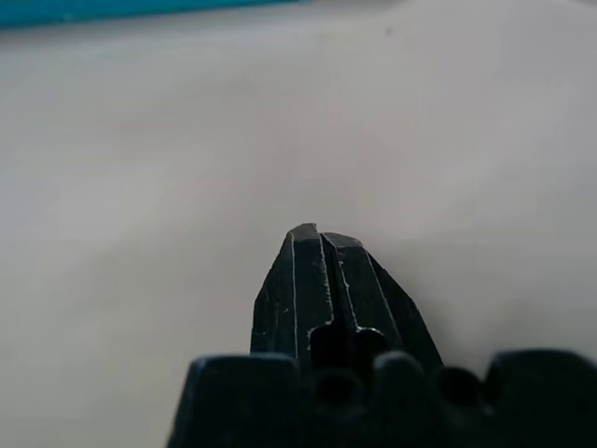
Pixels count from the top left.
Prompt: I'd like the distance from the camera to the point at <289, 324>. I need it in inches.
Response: 2.4

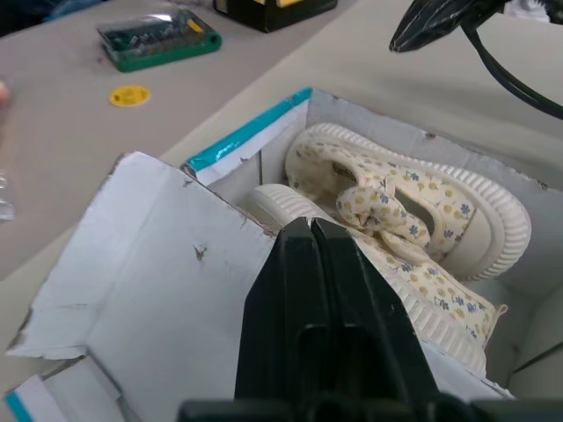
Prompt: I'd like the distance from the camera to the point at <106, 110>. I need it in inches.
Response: 14.8

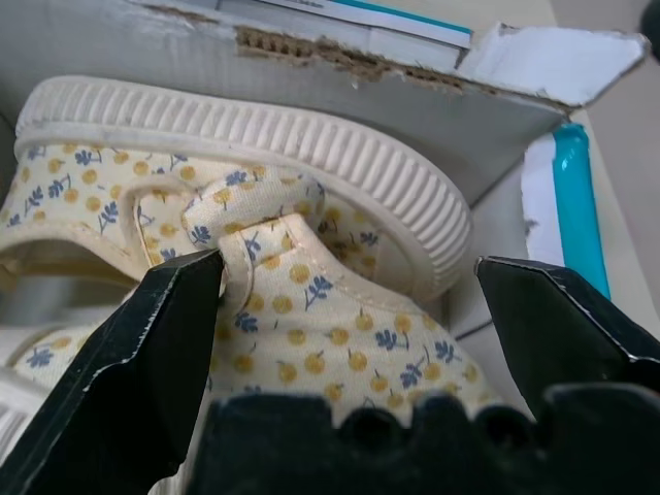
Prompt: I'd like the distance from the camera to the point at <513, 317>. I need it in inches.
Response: 3.3

